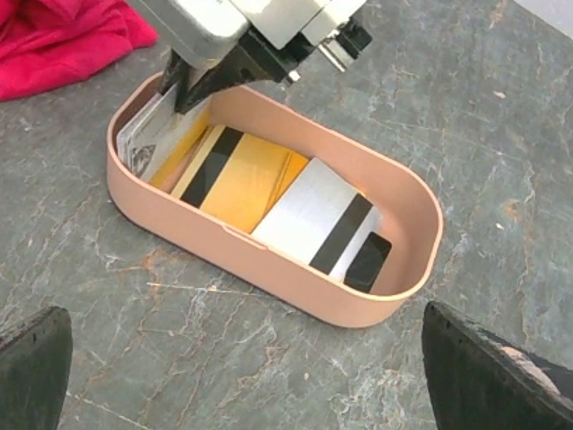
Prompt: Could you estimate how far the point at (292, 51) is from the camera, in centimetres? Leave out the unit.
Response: 22.1

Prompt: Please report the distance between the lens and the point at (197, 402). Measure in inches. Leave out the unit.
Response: 11.5

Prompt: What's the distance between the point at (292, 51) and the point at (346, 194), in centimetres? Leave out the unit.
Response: 16.7

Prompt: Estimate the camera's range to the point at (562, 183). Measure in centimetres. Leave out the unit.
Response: 47.1

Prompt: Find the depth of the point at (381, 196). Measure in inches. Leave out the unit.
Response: 15.1

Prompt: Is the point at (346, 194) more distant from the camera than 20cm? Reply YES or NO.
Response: YES

